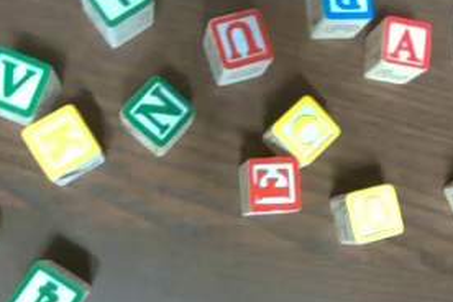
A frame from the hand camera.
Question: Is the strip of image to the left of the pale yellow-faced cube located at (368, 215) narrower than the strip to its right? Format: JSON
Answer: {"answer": "no"}

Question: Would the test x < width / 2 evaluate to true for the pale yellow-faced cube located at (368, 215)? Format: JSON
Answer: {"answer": "no"}

